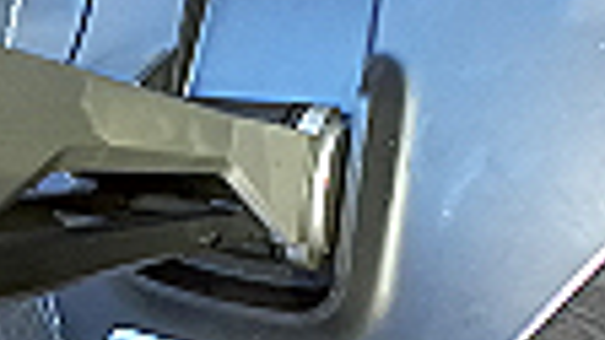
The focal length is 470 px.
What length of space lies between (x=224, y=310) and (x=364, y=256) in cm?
12.5

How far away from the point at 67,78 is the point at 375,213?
11.03 inches

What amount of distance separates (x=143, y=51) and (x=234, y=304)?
0.893ft

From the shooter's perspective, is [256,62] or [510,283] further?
[256,62]

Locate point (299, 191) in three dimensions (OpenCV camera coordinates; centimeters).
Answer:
(-0.2, 1.4, 30.6)

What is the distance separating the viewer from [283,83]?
0.453m

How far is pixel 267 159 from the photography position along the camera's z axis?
269 mm

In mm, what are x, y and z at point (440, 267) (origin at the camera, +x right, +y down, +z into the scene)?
(103, 74, 364)

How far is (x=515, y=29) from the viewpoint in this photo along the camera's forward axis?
14.81 inches

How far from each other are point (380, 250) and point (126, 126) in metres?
0.259

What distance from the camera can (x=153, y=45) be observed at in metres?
0.472

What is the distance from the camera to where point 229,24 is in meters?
0.480

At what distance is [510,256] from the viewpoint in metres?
0.353

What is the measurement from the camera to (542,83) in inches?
14.36

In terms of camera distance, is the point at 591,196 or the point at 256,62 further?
the point at 256,62

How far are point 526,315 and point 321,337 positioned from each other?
0.496 ft

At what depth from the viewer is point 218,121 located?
22.5 cm

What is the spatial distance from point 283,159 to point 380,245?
0.438 ft

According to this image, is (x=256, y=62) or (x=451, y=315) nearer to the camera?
(x=451, y=315)

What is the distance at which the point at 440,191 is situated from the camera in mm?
372

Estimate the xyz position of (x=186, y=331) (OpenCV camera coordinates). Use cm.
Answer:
(-10.5, 14.7, 41.4)
